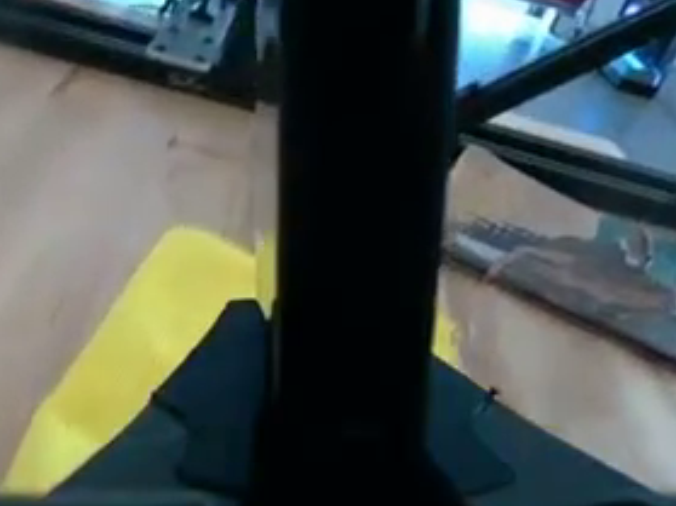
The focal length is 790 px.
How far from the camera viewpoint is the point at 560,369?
42.8 centimetres

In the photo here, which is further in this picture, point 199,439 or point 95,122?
point 95,122

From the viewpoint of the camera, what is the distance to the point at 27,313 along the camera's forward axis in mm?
327

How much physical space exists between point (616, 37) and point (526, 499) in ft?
1.887

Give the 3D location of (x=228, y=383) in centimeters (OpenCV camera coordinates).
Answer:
(-1.1, 1.3, 7.9)

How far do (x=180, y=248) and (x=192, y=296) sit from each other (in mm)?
34

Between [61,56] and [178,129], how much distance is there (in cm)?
12.7

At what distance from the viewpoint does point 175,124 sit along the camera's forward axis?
0.534 meters

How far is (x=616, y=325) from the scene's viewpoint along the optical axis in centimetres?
47.2

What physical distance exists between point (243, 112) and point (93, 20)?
0.490 ft

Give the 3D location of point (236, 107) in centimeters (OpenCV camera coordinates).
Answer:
(-7.9, -11.1, 59.1)

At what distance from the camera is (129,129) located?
505 millimetres

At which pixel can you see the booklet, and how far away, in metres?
(650, 299), 0.511 metres

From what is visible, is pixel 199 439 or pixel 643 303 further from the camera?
pixel 643 303

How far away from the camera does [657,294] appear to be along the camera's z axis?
519mm

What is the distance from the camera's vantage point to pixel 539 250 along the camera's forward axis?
521 mm

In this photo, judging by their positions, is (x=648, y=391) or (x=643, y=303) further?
(x=643, y=303)

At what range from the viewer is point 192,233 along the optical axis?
0.386 meters

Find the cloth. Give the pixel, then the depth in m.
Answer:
[151, 347], 0.315 m
